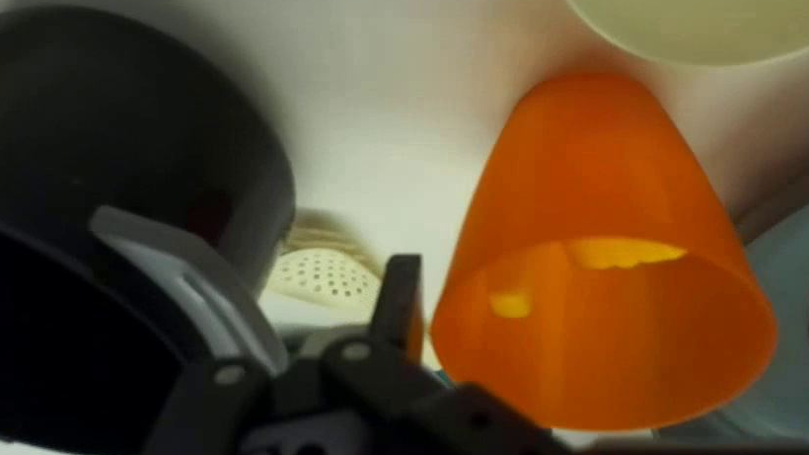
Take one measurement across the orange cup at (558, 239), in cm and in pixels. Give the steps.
Real span: about 8.9 cm
Endpoints: (503, 127), (653, 428)
Span in the image = sqrt((653 - 503)^2 + (428 - 127)^2) = 336 px
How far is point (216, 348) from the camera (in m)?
0.165
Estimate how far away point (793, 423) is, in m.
0.306
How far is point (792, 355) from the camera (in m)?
0.279
